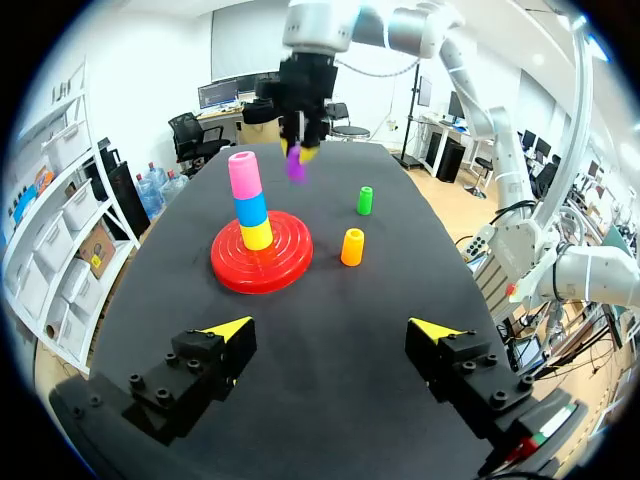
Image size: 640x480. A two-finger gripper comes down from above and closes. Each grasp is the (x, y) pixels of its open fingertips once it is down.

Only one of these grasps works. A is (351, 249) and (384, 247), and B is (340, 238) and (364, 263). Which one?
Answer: B

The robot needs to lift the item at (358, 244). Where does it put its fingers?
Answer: [[336, 247], [368, 253]]

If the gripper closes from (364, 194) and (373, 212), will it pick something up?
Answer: Yes

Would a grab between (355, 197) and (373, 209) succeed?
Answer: Yes

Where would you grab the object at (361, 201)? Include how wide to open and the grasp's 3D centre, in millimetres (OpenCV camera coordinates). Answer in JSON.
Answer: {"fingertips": [[353, 201], [375, 205]], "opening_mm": 47, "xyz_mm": [71, -84, 422]}

